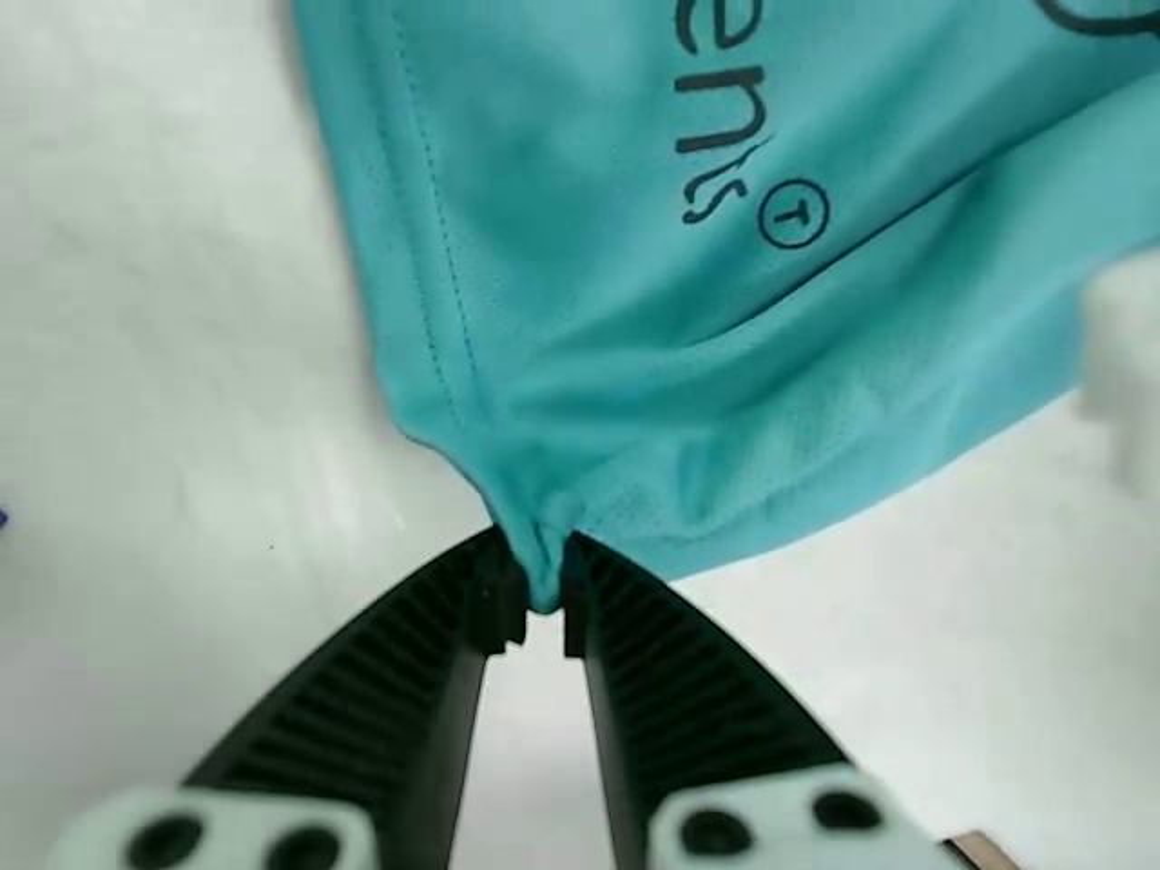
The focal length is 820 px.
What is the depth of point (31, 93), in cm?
13.9
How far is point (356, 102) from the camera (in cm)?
13.3
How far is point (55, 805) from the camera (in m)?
0.20
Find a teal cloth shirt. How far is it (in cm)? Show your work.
Position in the image: (715, 267)
Endpoints: (367, 305), (1075, 305)
Apparent size = 1075 − 367 = 708 px
Physical size ≈ 13.0 cm
Depth = focal length × physical size / apparent size = 820 × 13.0 / 708 = 15.1 cm
